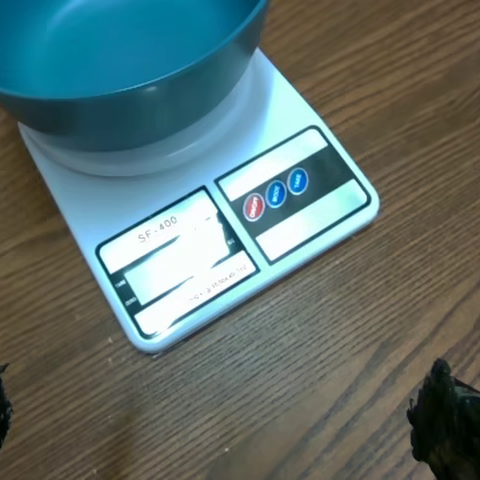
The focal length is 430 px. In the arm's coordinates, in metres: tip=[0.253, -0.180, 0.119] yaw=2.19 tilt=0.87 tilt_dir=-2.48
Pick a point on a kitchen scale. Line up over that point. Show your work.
Kitchen scale: pixel (204, 211)
Spot straight below the gripper: (230, 414)
Gap right in the image ≈ -0.014 m
Gap up in the image ≈ 0.099 m
Image right, in the arm's axes = (cos(yaw), sin(yaw)) = (cos(2.19), sin(2.19)) = (-0.580, 0.814)
Image up, in the arm's axes = (-sin(yaw), cos(yaw)) = (-0.814, -0.580)
Move = gap right · image right + gap up · image up = -0.014 · (-0.580, 0.814) + 0.099 · (-0.814, -0.580) = (-0.072, -0.069) m
Goal = tip + move = (0.253, -0.180) + (-0.072, -0.069) = (0.181, -0.249) m
Length of the move = √((-0.072)² + (-0.069)²) = 0.100 m
Lined up before the move (within 0.02 m)? 0.100 ≥ 0.02, so no
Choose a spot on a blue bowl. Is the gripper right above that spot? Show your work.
Blue bowl: pixel (106, 71)
Spot straight below the gripper: (230, 414)
Gap right in the image ≈ -0.070 m
Gap up in the image ≈ 0.180 m
Image right, in the arm's axes = (cos(yaw), sin(yaw)) = (cos(2.19), sin(2.19)) = (-0.580, 0.814)
Image up, in the arm's axes = (-sin(yaw), cos(yaw)) = (-0.814, -0.580)
Move = gap right · image right + gap up · image up = -0.070 · (-0.580, 0.814) + 0.180 · (-0.814, -0.580) = (-0.106, -0.161) m
Goal = tip + move = (0.253, -0.180) + (-0.106, -0.161) = (0.147, -0.341) m
Length of the move = √((-0.106)² + (-0.161)²) = 0.193 m
Lined up (within 0.02 m)? 0.193 ≥ 0.02, so no
